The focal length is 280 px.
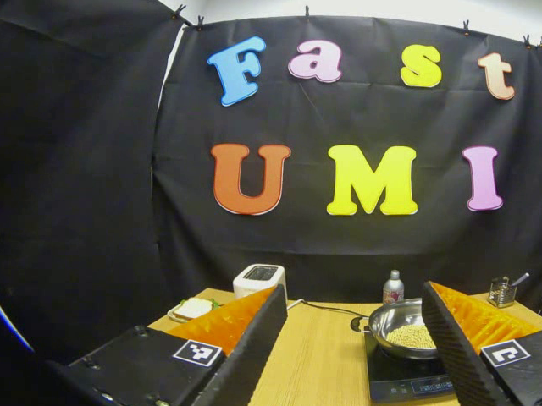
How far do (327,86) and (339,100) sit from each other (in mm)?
82

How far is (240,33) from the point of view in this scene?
1031 millimetres

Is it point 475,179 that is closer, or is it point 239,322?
point 239,322

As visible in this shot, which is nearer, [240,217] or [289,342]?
[289,342]

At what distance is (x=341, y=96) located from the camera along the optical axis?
3.093 ft

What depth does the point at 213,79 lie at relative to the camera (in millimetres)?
1050

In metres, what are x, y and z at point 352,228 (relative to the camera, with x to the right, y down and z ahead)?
(0.293, 0.111, 0.955)

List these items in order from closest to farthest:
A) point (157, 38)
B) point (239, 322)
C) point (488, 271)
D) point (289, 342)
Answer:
point (239, 322)
point (289, 342)
point (488, 271)
point (157, 38)

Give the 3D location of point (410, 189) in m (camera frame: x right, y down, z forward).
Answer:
(0.509, -0.049, 0.901)

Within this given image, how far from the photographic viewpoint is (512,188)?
74.6 cm

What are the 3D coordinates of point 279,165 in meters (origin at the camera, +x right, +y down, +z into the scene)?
(0.031, -0.157, 1.001)

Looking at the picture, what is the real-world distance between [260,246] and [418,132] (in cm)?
79.1

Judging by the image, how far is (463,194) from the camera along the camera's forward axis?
82.8 cm

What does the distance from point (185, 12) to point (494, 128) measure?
1697mm

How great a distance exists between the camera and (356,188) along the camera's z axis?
94.6cm

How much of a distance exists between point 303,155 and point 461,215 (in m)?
0.659

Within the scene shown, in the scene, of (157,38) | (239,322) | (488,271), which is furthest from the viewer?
(157,38)

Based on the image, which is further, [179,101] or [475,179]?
[179,101]

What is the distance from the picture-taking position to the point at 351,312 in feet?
2.545

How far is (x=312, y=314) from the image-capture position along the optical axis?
78.9 cm

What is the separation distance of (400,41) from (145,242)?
143.6cm

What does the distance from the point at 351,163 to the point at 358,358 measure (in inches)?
28.93

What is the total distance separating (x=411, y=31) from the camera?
0.868 metres
